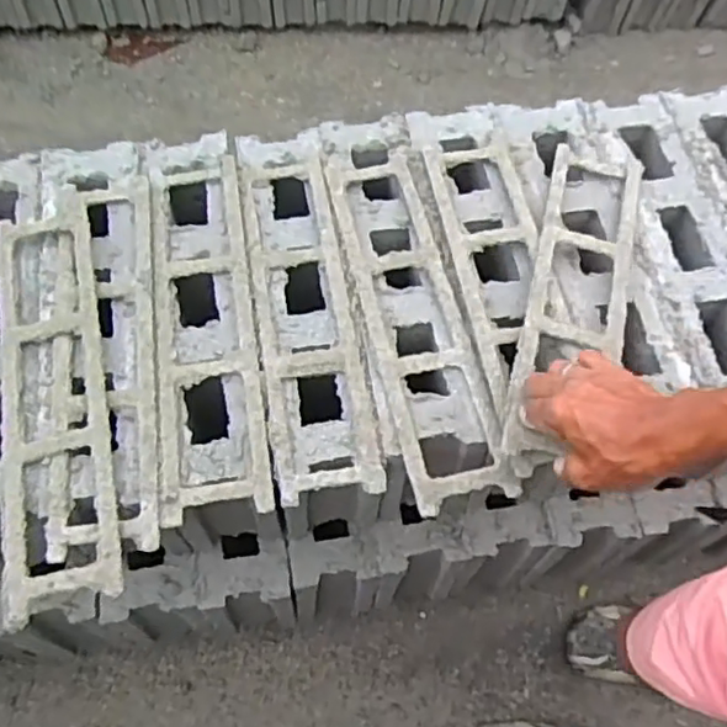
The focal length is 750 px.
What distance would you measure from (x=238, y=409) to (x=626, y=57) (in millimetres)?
1660

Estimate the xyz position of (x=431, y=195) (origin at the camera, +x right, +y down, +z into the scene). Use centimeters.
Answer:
(7.1, -17.4, 77.4)

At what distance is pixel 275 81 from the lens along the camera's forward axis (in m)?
1.821

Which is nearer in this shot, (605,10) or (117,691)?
(117,691)

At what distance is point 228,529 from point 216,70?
1365 mm

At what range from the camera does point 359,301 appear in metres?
0.708

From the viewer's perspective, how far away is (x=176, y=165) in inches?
31.39

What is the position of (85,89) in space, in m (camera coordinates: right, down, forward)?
(-0.663, -0.654, 1.785)

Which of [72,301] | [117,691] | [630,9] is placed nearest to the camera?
[72,301]

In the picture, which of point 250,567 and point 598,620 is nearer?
point 250,567

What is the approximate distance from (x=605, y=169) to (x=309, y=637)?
2.781 ft

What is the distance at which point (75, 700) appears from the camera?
46.28 inches

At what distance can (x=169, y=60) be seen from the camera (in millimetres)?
1829

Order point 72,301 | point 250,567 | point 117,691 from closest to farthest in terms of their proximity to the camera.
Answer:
point 72,301
point 250,567
point 117,691

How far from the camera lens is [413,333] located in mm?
713

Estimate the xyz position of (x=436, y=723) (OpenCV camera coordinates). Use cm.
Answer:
(11.4, 56.1, 116.5)

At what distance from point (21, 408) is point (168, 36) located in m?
1.490

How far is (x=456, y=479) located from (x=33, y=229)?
472 mm

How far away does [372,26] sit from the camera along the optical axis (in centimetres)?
185.3

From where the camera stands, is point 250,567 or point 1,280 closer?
point 1,280

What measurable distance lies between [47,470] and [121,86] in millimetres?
1415

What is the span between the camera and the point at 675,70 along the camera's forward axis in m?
1.918

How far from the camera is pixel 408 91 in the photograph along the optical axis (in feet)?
5.947
